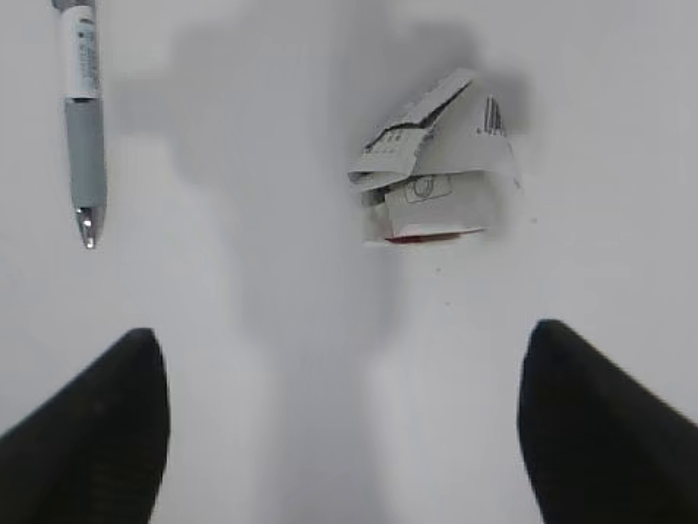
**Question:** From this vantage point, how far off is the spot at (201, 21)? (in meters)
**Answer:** About 0.258 m.

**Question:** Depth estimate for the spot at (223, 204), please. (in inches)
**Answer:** I'd say 10.4 in.

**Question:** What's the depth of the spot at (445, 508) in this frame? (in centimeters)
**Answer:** 27.7 cm, roughly.

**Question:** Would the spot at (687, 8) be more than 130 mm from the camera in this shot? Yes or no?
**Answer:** Yes.

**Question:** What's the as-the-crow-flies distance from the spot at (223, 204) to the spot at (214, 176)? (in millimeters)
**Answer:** That's roughly 11 mm.

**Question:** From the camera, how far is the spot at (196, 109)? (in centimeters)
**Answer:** Roughly 26.1 cm.

